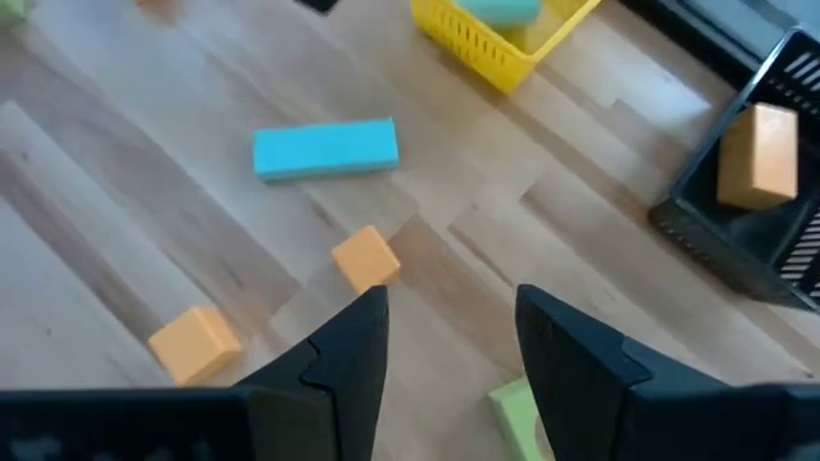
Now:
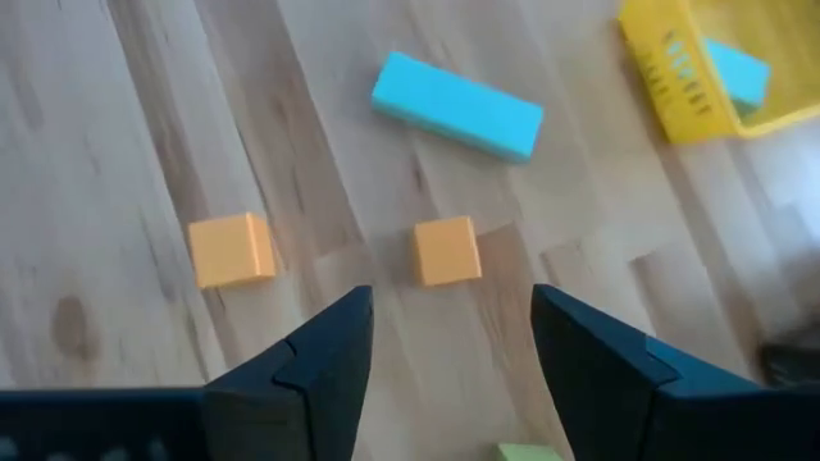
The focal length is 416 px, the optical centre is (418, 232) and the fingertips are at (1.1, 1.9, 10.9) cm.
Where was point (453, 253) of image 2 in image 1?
[372, 258]
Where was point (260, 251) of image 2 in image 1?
[217, 332]
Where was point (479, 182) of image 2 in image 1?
[373, 194]
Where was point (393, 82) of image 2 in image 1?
[267, 154]
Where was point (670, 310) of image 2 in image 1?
[568, 220]
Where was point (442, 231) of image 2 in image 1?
[355, 245]
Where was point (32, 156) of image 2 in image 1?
out of view
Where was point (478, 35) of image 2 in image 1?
[317, 86]
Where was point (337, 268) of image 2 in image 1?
[292, 317]
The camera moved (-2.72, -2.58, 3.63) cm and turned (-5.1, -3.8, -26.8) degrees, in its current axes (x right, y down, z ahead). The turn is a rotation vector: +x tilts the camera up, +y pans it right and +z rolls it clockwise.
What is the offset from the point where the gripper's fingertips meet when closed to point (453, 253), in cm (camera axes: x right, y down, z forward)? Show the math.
In image 1: (372, 258)
Lens distortion: small
Corrected for the turn = (372, 258) rotated by (5.1, 3.8, 26.8) degrees = (401, 205)
Parallax in x = 401 - 453 = -52 px
Pixels from centre = 401 - 418 = -17 px
Depth = (focal length * move right - pixels from centre * move ahead) / parallax = (416 * (-2.72) - (-17) * 3.63) / (-52) = (-1131.52 - (-61.71)) / (-52) = -1069.81 / (-52) = 20.6 cm
Right of the camera = (x - centre x) * depth / focal length = (453 - 418) * 20.6 / 416 = 1.7 cm
Down from the camera = (y - centre y) * depth / focal length = (253 - 232) * 20.6 / 416 = 1.0 cm
From the fingertips = (right, down, depth) - fingertips = (1.7, 1.0, 20.6) - (1.1, 1.9, 10.9) = (0.6, -0.9, 9.7) cm
Is that point where the fingertips would close? no
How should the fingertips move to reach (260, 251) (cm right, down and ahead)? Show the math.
In image 1: (217, 332)
Lens distortion: small
Corrected for the turn = (217, 332) rotated by (5.1, 3.8, 26.8) degrees = (236, 202)
Parallax in y = 202 - 251 = -49 px
Pixels from centre = 202 - 232 = -30 px
Depth = (focal length * move down - pixels from centre * move ahead) / parallax = (416 * (-2.58) - (-30) * 3.63) / (-49) = (-1073.28 - (-108.9)) / (-49) = -964.38 / (-49) = 19.7 cm
Right of the camera = (x - centre x) * depth / focal length = (260 - 418) * 19.7 / 416 = -7.5 cm
Down from the camera = (y - centre y) * depth / focal length = (251 - 232) * 19.7 / 416 = 0.9 cm
From the fingertips = (right, down, depth) - fingertips = (-7.5, 0.9, 19.7) - (1.1, 1.9, 10.9) = (-8.6, -1.0, 8.8) cm
Is that point where the fingertips would close? no
